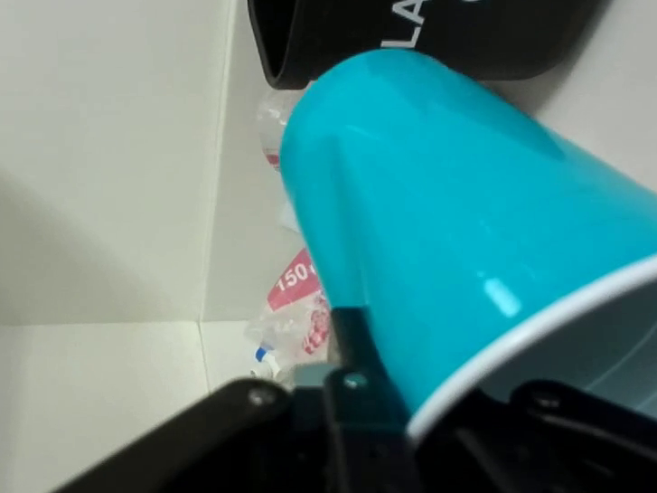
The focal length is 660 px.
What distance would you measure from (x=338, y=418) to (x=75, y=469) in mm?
534

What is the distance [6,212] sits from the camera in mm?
608

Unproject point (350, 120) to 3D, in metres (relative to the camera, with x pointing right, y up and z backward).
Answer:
(0.005, 0.032, -0.176)

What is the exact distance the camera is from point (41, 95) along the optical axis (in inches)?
21.91

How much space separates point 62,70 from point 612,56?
0.417m

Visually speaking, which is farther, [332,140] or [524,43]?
[524,43]

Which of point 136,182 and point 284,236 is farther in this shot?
point 284,236

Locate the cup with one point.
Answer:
(467, 187)

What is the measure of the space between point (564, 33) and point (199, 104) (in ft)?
1.099

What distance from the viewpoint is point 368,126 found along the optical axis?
0.558 ft

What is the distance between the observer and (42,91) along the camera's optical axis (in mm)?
555

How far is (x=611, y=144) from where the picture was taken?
355 millimetres

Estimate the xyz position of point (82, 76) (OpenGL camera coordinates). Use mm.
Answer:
(-213, 147, -559)

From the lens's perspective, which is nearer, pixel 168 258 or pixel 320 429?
pixel 320 429

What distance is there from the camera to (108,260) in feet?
2.205

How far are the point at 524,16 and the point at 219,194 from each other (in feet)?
1.215

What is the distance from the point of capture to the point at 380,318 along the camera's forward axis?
0.143 m

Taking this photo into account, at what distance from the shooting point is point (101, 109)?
579 mm
